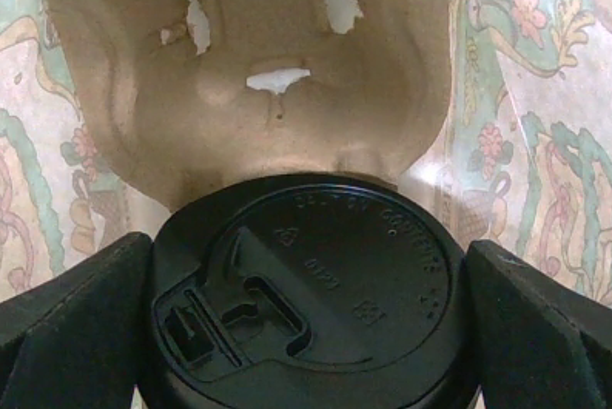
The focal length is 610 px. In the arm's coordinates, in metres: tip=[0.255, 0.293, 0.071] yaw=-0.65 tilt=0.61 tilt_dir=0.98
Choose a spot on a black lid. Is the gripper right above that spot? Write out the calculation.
Black lid: at (309, 381)
Where the gripper would land: (308, 251)
Error right in the picture ≈ 0.002 m
Error up in the picture ≈ -0.009 m
Picture right, in the arm's axes = (cos(yaw), sin(yaw)) = (cos(-0.65), sin(-0.65)) = (0.796, -0.605)
Picture up, in the arm's axes = (-sin(yaw), cos(yaw)) = (0.605, 0.796)
Move = error right * picture right + error up * picture up = 0.002 * (0.796, -0.605) + (-0.009) * (0.605, 0.796) = (-0.004, -0.008) m
Goal = tip + move = (0.255, 0.293) + (-0.004, -0.008) = (0.251, 0.285) m
Distance to move = sqrt((-0.004)^2 + (-0.008)^2) = 0.009 m
Lined up (within 0.02 m)? 0.009 < 0.02, so yes
